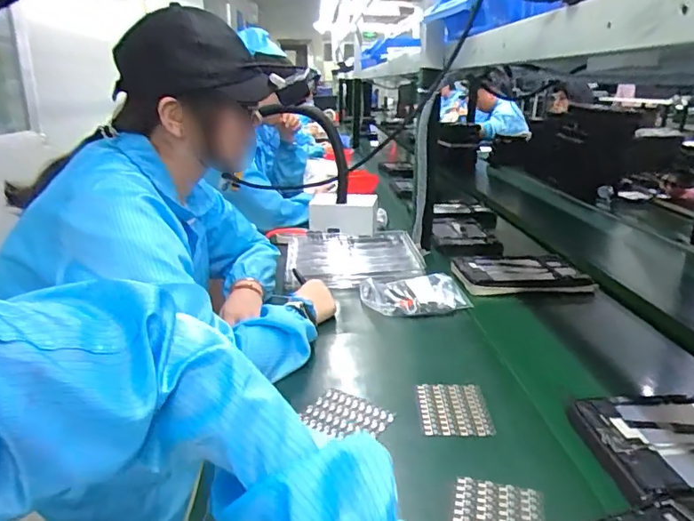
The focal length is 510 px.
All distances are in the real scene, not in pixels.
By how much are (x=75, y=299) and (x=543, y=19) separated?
22.32 inches

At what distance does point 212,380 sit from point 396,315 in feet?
1.75

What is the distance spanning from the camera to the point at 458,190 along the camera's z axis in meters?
1.87

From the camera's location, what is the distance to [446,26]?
1.05 m

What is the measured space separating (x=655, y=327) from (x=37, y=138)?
203.0 cm

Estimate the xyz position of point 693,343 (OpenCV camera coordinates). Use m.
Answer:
(0.540, 0.129, 0.791)

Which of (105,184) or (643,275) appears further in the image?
(643,275)

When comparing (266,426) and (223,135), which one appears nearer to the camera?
(266,426)

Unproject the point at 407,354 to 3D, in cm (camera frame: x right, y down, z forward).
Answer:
(8.7, 13.5, 73.1)

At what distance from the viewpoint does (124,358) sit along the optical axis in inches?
13.09

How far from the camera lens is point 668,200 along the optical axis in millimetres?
1658

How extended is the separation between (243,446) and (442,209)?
1.27 metres

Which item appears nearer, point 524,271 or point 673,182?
point 524,271

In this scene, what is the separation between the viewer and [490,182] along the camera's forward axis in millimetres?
2234

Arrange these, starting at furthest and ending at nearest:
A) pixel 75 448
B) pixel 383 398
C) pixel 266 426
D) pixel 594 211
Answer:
pixel 594 211, pixel 383 398, pixel 266 426, pixel 75 448

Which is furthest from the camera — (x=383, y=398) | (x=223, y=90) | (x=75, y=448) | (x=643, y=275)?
(x=643, y=275)

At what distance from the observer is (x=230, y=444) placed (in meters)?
0.33

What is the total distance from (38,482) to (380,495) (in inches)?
7.78

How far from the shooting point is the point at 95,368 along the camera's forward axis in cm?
30.8

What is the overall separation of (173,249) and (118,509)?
1.302 ft

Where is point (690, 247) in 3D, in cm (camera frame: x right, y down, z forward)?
(80.5, -3.0, 119.0)

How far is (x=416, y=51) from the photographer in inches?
58.53

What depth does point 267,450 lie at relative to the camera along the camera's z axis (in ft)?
1.10
